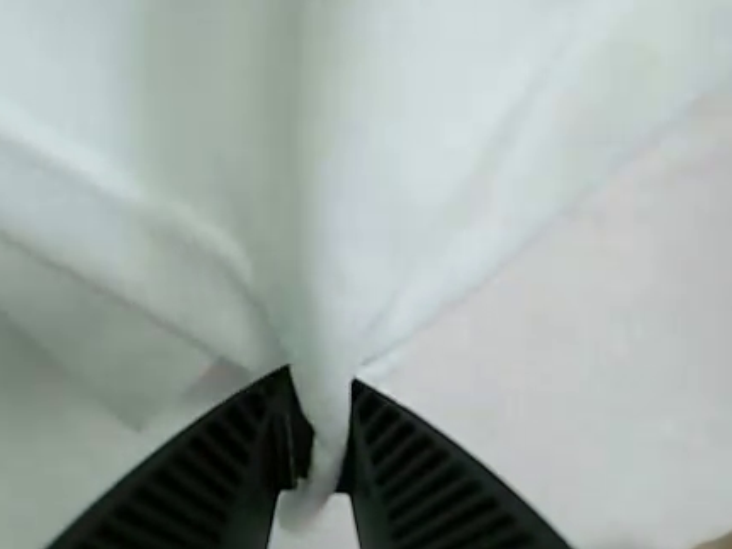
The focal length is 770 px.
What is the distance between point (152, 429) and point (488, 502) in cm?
7.8

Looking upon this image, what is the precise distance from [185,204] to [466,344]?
61mm

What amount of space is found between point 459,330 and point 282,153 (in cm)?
4.9

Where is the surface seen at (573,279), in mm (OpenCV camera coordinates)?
(40, 1, 150)

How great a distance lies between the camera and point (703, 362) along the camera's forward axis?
0.166 metres

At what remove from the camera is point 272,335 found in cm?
15.3

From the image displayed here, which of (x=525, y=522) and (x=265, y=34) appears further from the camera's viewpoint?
(x=265, y=34)

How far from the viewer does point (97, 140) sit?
0.127m

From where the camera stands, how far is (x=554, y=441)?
0.172 meters

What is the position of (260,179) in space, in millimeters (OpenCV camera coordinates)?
(-19, -17, 139)

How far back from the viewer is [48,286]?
0.446ft

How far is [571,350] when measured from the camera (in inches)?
6.26

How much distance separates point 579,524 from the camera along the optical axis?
188 mm

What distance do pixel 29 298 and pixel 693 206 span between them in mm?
123

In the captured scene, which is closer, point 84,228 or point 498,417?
point 84,228

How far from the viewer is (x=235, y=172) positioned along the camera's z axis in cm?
13.9

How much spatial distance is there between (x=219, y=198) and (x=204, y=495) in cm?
5.6

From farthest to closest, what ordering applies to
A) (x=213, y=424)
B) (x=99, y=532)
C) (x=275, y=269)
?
(x=275, y=269)
(x=213, y=424)
(x=99, y=532)

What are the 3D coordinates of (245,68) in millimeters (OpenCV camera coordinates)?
(-20, -34, 128)

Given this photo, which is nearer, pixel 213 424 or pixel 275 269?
pixel 213 424

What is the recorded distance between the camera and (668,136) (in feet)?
0.449

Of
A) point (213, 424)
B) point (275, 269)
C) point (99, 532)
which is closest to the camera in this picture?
point (99, 532)
